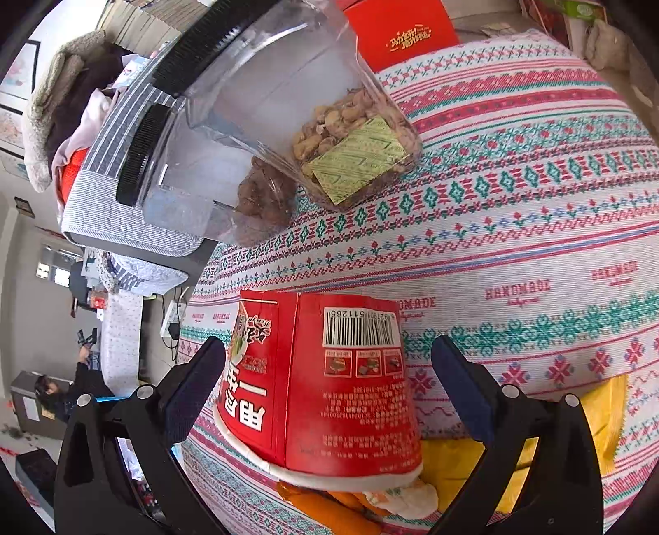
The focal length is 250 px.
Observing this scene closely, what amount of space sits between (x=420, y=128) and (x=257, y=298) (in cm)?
17.2

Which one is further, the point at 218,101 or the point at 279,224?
the point at 279,224

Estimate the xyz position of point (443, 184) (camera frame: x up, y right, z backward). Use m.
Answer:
(0.056, 0.076, -0.152)

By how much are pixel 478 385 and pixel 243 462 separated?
0.260 m

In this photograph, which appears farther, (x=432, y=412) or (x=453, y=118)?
(x=453, y=118)

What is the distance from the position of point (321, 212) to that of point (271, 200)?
45mm

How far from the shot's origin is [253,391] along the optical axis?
105mm

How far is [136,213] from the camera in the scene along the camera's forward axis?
14.33 inches

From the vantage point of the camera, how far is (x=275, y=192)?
214 millimetres

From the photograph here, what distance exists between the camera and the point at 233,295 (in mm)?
274

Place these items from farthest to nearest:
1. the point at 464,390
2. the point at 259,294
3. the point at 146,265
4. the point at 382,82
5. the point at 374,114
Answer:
the point at 146,265 → the point at 382,82 → the point at 374,114 → the point at 259,294 → the point at 464,390

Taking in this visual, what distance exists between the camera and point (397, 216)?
6.62 inches

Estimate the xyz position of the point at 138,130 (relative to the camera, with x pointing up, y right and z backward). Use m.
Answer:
(0.100, -0.139, -0.123)

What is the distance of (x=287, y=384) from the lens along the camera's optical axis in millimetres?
98

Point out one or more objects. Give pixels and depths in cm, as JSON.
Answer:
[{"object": "upside-down noodle cup", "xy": [321, 383], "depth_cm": 9.3}]

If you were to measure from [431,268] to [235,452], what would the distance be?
27.2 cm

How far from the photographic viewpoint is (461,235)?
0.455 feet

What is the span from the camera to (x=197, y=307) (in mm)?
330
